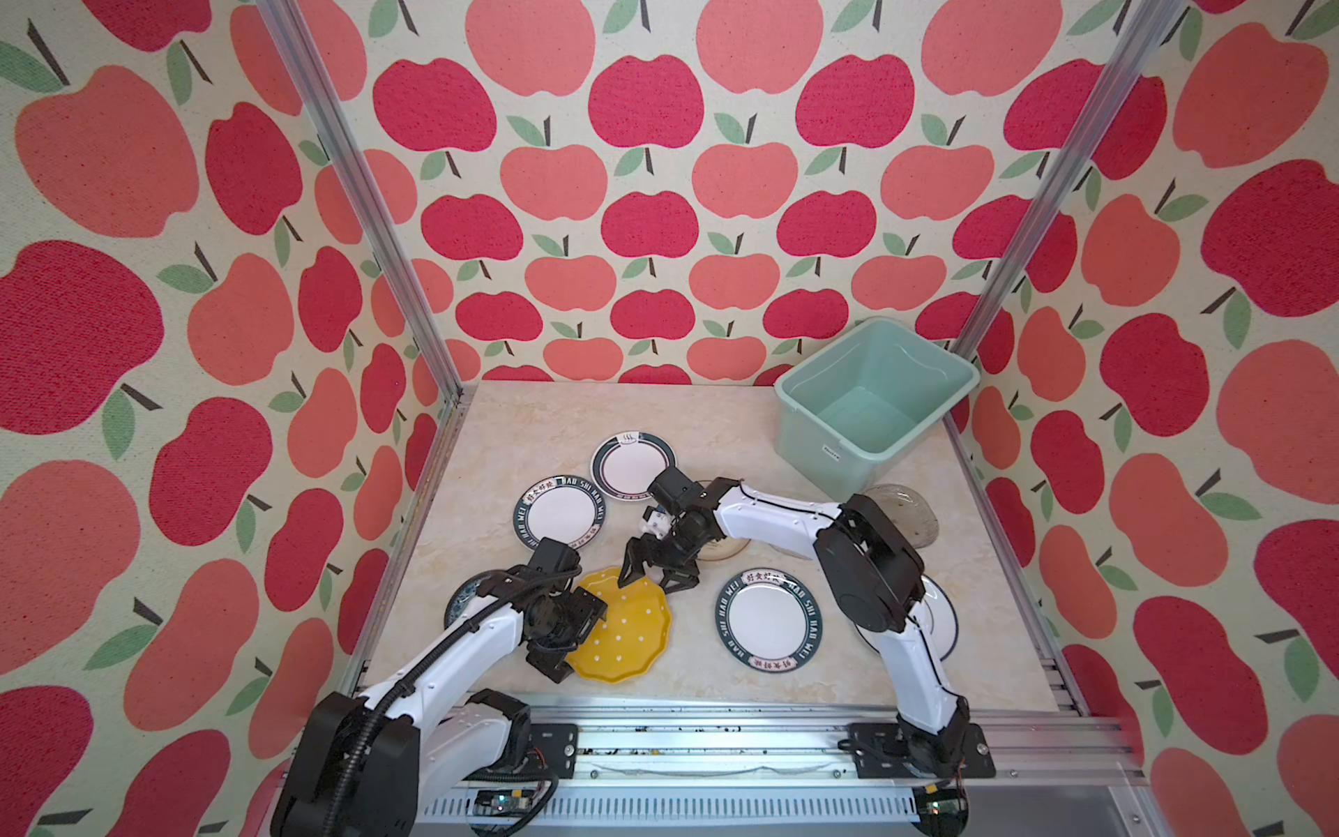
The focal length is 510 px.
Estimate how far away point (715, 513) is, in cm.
70.2
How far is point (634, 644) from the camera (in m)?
0.846
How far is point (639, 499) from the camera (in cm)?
102.4
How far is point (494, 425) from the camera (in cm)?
116.8
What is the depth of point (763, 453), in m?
1.124
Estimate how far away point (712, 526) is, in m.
0.722
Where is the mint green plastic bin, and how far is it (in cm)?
(839, 416), 119.2 cm
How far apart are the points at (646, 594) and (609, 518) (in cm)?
17.7
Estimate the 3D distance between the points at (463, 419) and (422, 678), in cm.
80.7
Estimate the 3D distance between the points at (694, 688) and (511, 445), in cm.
63.2
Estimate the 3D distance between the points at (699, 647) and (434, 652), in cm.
47.5
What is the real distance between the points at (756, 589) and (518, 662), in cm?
42.4
